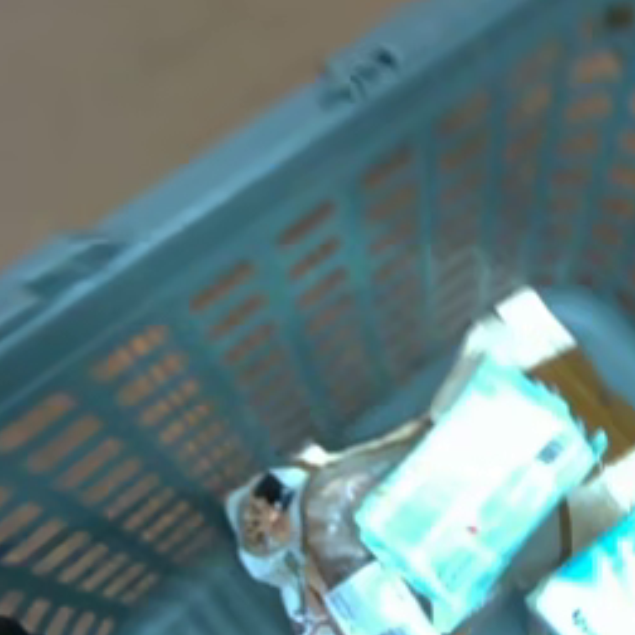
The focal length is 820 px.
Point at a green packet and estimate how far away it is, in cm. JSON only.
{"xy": [449, 515], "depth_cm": 40.0}
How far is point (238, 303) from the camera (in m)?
0.291
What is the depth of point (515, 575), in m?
0.429
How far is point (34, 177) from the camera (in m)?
0.518
